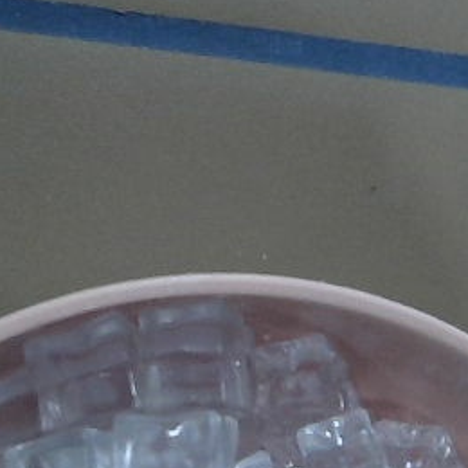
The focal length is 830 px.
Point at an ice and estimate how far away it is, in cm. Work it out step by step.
Position in the image: (78, 364)
Opposite edges: (36, 387), (133, 362)
Span in pixels = √((133 − 36)² + (387 − 362)²) = 100 px
Actual span ≈ 2.4 cm
Distance from the camera = focal length × actual span ÷ span in pixels = 830 × 2.4 ÷ 100 = 19.9 cm
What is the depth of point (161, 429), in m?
0.184
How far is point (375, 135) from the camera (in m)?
0.250
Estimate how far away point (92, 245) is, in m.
0.245
